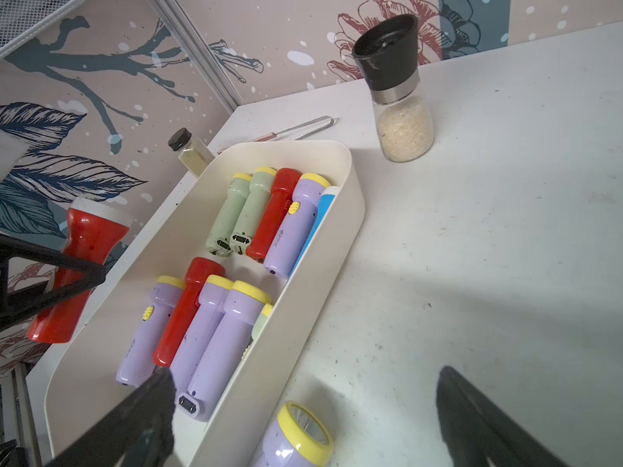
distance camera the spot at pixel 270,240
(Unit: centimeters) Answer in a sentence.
The spot at pixel 270,240 is at a depth of 31.4 centimeters.
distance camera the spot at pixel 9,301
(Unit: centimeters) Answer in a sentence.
The spot at pixel 9,301 is at a depth of 18.3 centimeters.
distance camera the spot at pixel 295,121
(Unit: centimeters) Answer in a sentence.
The spot at pixel 295,121 is at a depth of 51.6 centimeters.
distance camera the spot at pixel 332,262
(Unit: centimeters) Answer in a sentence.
The spot at pixel 332,262 is at a depth of 26.1 centimeters.
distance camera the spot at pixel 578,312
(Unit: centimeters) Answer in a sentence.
The spot at pixel 578,312 is at a depth of 18.3 centimeters.
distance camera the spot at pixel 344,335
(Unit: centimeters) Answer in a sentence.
The spot at pixel 344,335 is at a depth of 24.5 centimeters.
